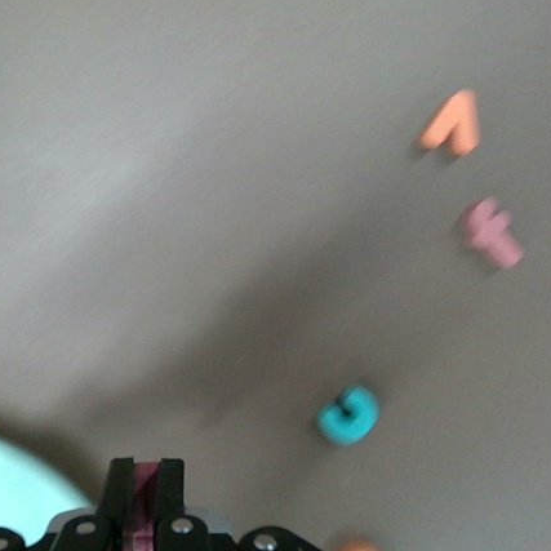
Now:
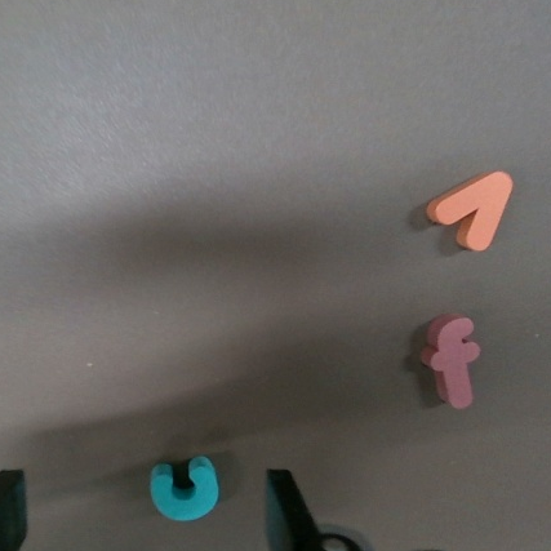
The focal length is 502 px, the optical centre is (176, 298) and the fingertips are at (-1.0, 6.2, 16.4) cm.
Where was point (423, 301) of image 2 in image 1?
[449, 203]
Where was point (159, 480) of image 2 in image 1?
[326, 418]
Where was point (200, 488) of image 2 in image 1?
[360, 409]
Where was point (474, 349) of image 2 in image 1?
[505, 215]
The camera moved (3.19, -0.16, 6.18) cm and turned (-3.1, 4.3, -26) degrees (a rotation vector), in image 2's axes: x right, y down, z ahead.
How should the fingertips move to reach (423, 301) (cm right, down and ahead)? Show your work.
In image 1: (449, 203)
Lens distortion: small
Without the rotation = (449, 203) rotated by (3.1, -4.3, 26) degrees = (423, 297)
Shift in y = 297 − 301 = -4 px, too small to triangulate
Estimated depth ≈ 17.4 cm
Right of the camera = (x − centre x) × depth ÷ focal length = (423 − 176) × 17.4 ÷ 502 = 8.6 cm
Down from the camera = (y − centre y) × depth ÷ focal length = (301 − 298) × 17.4 ÷ 502 = 0.1 cm
From the fingertips = (right, down, depth) − fingertips = (8.6, 0.1, 17.4) − (-1.0, 6.2, 16.4) = (9.6, -6.1, 1.0) cm
If I closed now, would that point be between the fingertips? no
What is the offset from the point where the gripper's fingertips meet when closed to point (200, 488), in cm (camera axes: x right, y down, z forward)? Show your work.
In image 1: (360, 409)
Lens distortion: small
Without the rotation = (360, 409) rotated by (3.1, -4.3, 26) degrees = (259, 438)
Shift in x = 259 − 200 = 59 px
Pixels from centre = 259 − 176 = 83 px
Depth = (focal length × move right − pixels from centre × move ahead) ÷ shift = (502 × 3.19 − 83 × 6.18) ÷ 59 = (1601.38 − 512.94) ÷ 59 = 1088.44 ÷ 59 = 18.4 cm
Right of the camera = (x − centre x) × depth ÷ focal length = (200 − 176) × 18.4 ÷ 502 = 0.9 cm
Down from the camera = (y − centre y) × depth ÷ focal length = (488 − 298) × 18.4 ÷ 502 = 7.0 cm
From the fingertips = (right, down, depth) − fingertips = (0.9, 7.0, 18.4) − (-1.0, 6.2, 16.4) = (1.9, 0.8, 2.0) cm
If I closed now, would that point be between the fingertips? no
